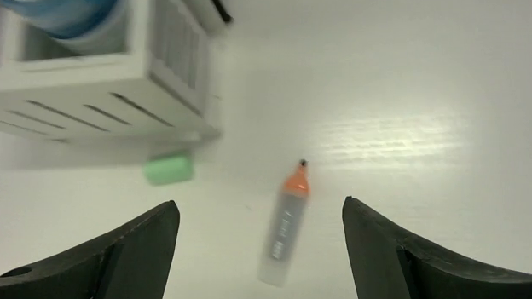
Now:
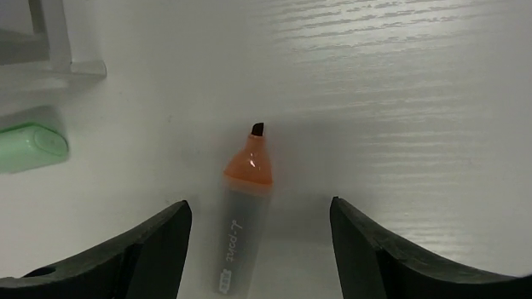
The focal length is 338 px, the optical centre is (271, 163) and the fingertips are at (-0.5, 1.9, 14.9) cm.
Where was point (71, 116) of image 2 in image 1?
[199, 156]
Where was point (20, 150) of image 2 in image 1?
[173, 168]
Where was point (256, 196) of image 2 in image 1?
[299, 197]
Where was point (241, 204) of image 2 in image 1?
[290, 201]
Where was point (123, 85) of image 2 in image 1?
[231, 143]
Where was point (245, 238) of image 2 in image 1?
[292, 223]
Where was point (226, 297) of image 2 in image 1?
[277, 261]
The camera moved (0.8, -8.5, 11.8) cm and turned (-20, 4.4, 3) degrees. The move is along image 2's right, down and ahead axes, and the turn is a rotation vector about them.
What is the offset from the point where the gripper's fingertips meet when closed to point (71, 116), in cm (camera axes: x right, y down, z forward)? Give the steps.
In image 1: (199, 156)
Lens distortion: small
With the camera's turn undone = (199, 156) rotated by (20, -4.4, -3) degrees = (161, 36)
Parallax in x = 161 - 71 = 90 px
Pixels from centre = 161 - 271 = -110 px
Depth = (focal length * move right - pixels from centre * move ahead) / parallax = (338 * 0.8 - (-110) * 11.8) / 90 = (270.4 - (-1298)) / 90 = 1568.4 / 90 = 17.4 cm
Right of the camera ~ -10.5 cm
Down from the camera ~ -2.5 cm
Offset = (right, down, depth) - fingertips = (-10.5, -2.5, 17.4) - (-0.5, 1.9, 14.9) = (-10.0, -4.4, 2.5) cm
Would the fingertips close on that exact spot? no
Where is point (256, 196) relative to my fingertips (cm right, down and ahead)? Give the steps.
In image 1: (299, 197)
Lens distortion: small
With the camera's turn undone = (299, 197) rotated by (20, -4.4, -3) degrees = (272, 76)
Parallax in y = 76 - 196 = -120 px
Pixels from centre = 76 - 163 = -87 px
Depth = (focal length * move down - pixels from centre * move ahead) / parallax = (338 * (-8.5) - (-87) * 11.8) / (-120) = (-2873 - (-1026.6)) / (-120) = -1846.4 / (-120) = 15.4 cm
Right of the camera = (x - centre x) * depth / focal length = (256 - 271) * 15.4 / 338 = -0.7 cm
Down from the camera = (y - centre y) * depth / focal length = (196 - 163) * 15.4 / 338 = 1.5 cm
Offset = (right, down, depth) - fingertips = (-0.7, 1.5, 15.4) - (-0.5, 1.9, 14.9) = (-0.2, -0.4, 0.5) cm
Would the fingertips close on that exact spot? maybe
